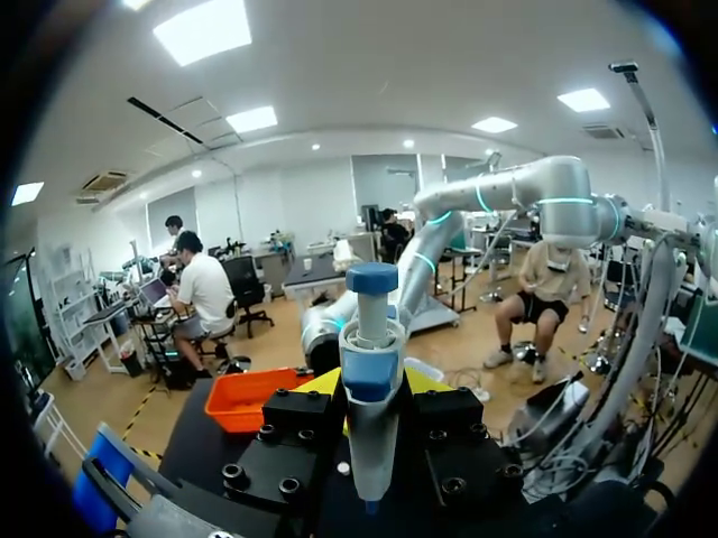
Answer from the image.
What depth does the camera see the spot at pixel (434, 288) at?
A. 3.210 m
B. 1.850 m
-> A
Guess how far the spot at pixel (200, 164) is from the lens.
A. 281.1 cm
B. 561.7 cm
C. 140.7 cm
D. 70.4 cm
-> A
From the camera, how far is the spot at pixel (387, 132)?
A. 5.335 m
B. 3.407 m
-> B
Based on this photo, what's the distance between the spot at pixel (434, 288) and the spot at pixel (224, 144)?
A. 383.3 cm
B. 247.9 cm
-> A
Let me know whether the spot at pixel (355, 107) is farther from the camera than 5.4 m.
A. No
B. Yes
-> A
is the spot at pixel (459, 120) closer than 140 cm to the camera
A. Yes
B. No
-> B
